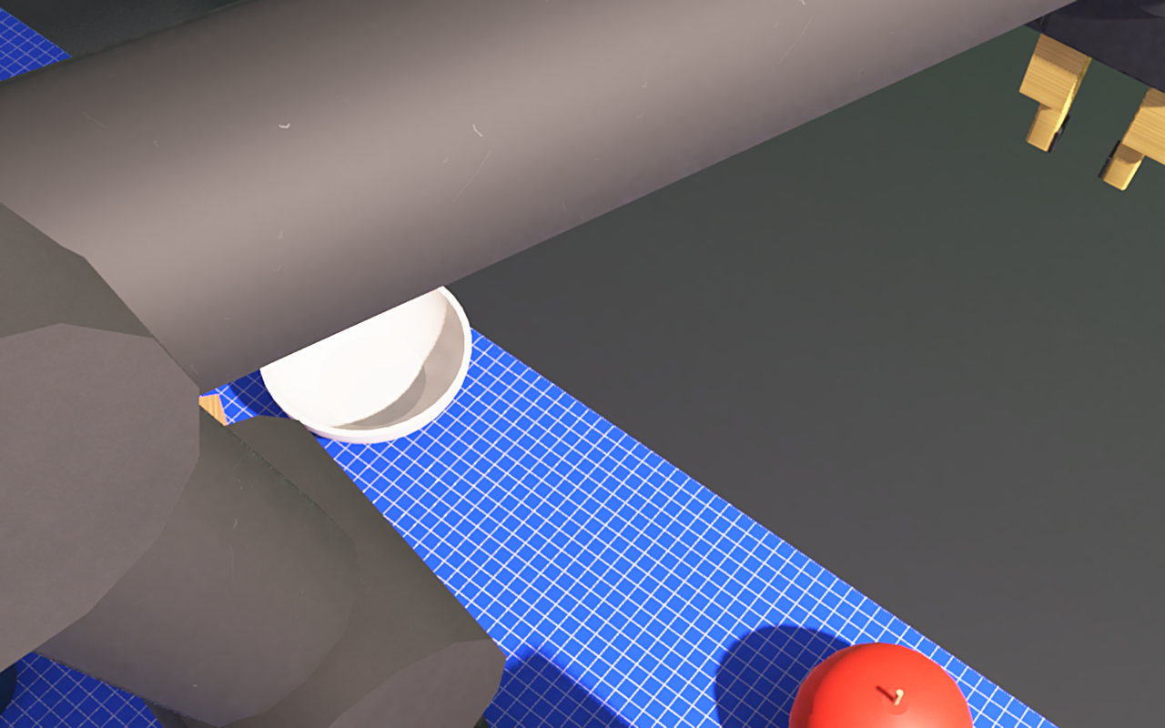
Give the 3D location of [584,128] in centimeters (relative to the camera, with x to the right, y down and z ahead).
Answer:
(0.1, -5.6, 37.4)

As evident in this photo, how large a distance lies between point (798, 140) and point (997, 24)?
4.328 feet

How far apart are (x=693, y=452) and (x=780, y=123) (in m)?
1.12

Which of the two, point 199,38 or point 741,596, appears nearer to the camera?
point 199,38

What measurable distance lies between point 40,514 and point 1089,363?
1.43m

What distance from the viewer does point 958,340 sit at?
1616 millimetres

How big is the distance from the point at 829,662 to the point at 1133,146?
0.947 feet

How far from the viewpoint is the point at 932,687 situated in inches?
26.49

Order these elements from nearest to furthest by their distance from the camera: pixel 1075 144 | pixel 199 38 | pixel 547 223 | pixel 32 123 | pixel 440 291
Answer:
1. pixel 32 123
2. pixel 199 38
3. pixel 547 223
4. pixel 440 291
5. pixel 1075 144

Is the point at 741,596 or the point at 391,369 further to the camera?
the point at 391,369

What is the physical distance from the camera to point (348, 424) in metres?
0.82

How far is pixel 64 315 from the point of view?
0.948 ft

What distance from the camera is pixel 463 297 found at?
5.370 ft

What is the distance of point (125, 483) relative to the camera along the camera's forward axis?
332 millimetres

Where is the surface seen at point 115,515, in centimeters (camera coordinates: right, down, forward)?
(-9.9, 3.2, 33.7)

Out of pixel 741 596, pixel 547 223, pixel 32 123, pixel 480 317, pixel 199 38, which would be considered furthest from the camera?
pixel 480 317

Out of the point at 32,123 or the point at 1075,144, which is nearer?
the point at 32,123

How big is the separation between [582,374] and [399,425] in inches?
31.80

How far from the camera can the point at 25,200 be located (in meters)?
0.31

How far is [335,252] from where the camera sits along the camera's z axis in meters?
0.35

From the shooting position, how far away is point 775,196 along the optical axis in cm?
172.0

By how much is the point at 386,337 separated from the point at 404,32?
50.4cm

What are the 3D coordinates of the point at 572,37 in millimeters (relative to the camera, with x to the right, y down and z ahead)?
(-2, -76, 370)
